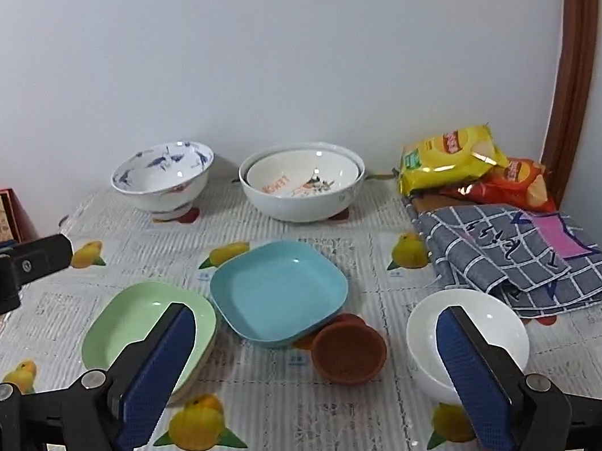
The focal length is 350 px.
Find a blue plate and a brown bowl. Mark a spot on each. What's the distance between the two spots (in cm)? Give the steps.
Blue plate: at (279, 291), depth ≈ 41.2 cm
Brown bowl: at (348, 353), depth ≈ 32.7 cm
Difference across the image ≈ 8.9 cm
Depth difference = 41.2 − 32.7 = 8.5 cm
Straight-line distance = √(difference across the image² + depth difference²) = √(8.9² + 8.5²) = 12.3 cm
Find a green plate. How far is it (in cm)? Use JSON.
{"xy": [136, 309], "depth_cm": 37.0}
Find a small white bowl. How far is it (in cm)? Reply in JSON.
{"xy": [495, 319], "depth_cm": 31.3}
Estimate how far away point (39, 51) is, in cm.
48.3
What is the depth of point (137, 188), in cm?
56.8
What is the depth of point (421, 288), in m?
0.416
